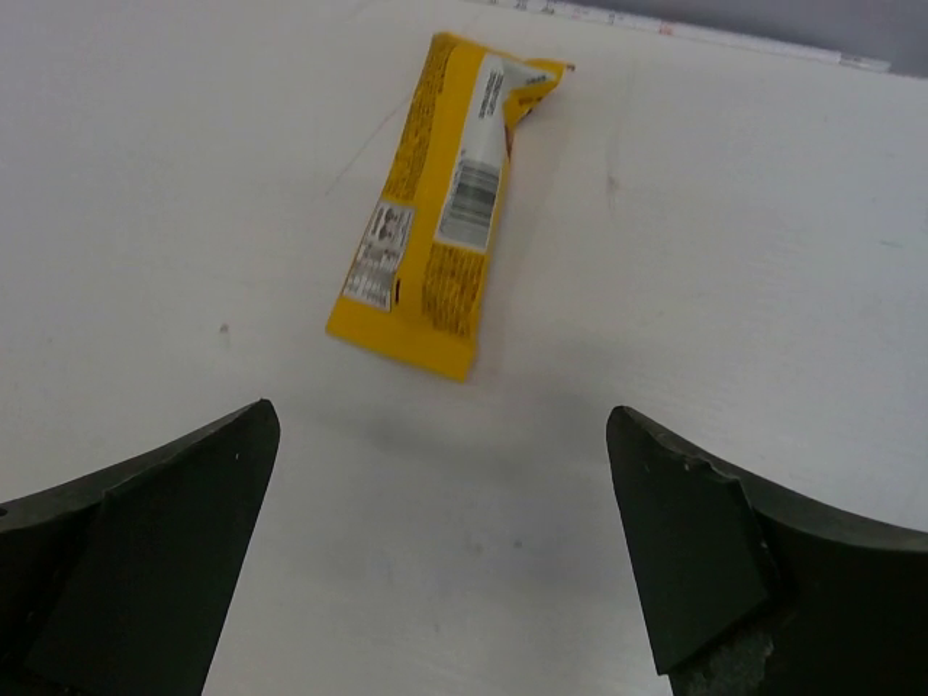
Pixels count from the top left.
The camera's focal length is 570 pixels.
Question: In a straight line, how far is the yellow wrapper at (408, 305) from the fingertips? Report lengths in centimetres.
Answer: 8.3 cm

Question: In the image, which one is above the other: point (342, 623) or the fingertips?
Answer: the fingertips

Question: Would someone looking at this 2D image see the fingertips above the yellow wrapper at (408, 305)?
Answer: no

